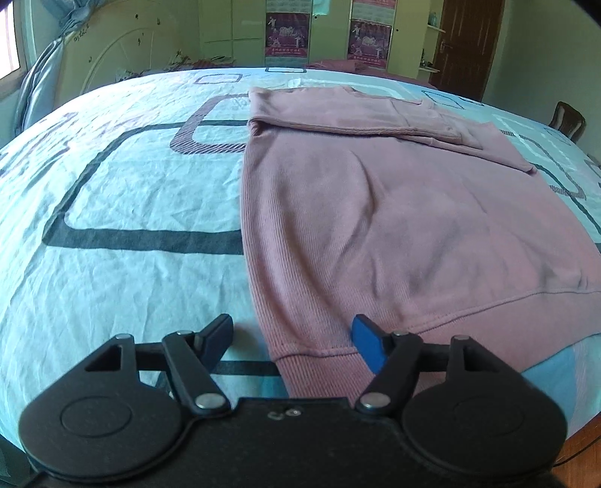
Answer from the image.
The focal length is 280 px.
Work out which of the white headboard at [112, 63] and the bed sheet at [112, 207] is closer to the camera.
the bed sheet
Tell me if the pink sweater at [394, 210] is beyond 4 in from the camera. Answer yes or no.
yes
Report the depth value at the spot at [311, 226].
8.1 in
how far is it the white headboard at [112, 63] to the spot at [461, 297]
58.3 in
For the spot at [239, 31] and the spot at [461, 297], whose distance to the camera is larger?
the spot at [239, 31]
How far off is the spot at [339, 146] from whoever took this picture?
11.8 in
